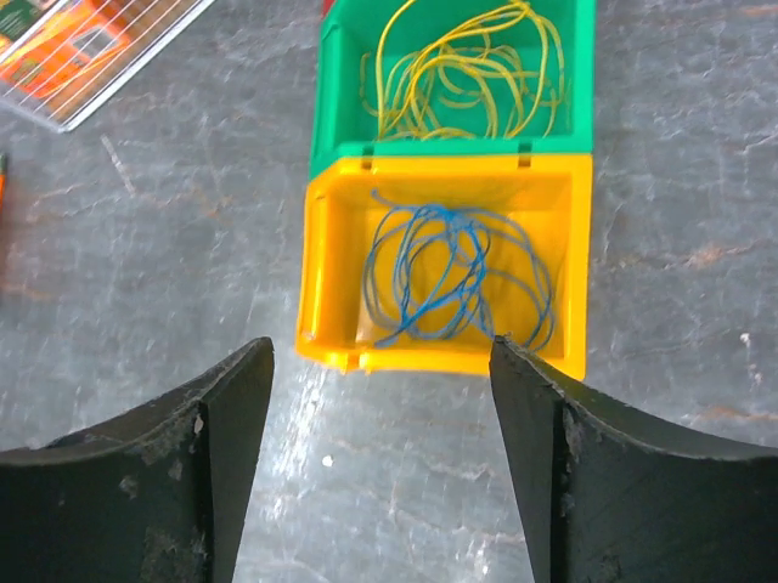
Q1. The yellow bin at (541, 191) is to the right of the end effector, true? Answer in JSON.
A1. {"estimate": true}

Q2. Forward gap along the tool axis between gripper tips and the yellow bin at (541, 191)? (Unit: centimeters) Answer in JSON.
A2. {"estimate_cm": 14.5}

